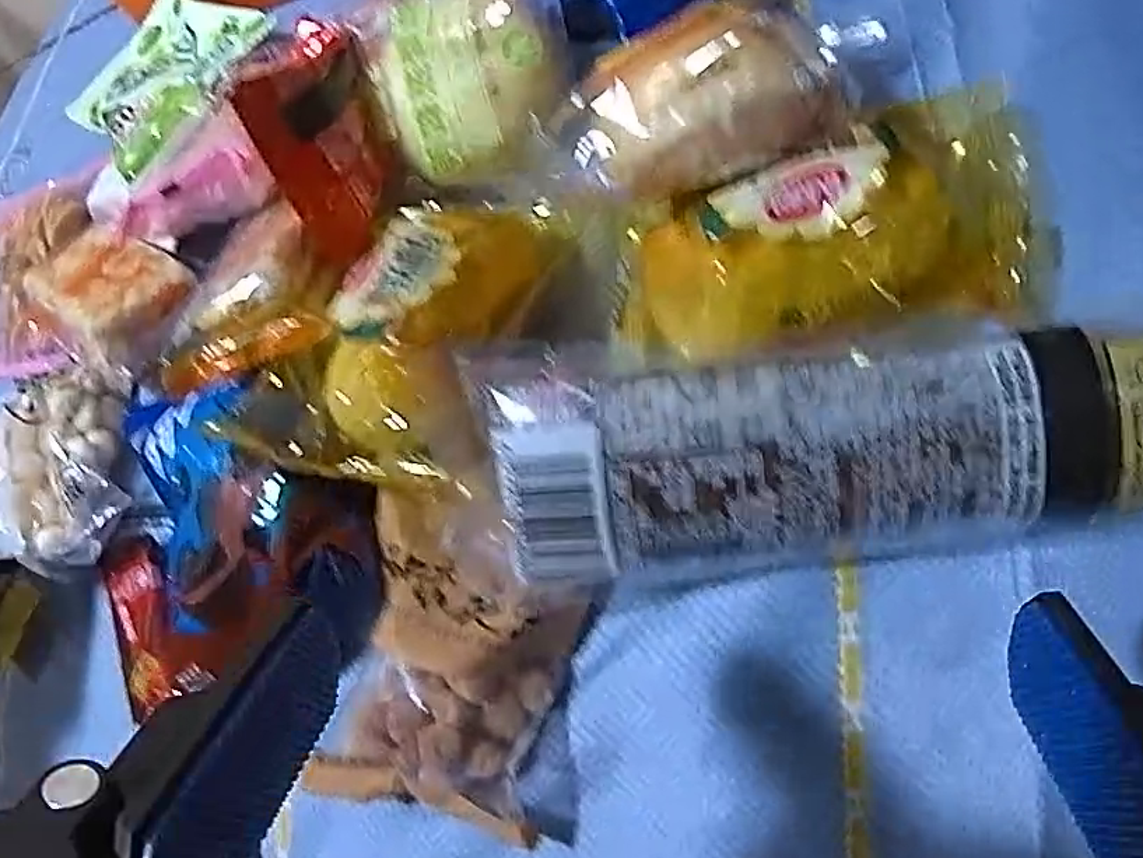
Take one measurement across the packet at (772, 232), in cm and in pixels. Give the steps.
Actual size ≈ 10.0 cm
Edge pixels: (629, 251), (1027, 199)
Apparent size = sqrt((1027 - 629)^2 + (251 - 199)^2) = 401 px
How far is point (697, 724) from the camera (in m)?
0.187
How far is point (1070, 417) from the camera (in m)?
0.163
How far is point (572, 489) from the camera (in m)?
0.167
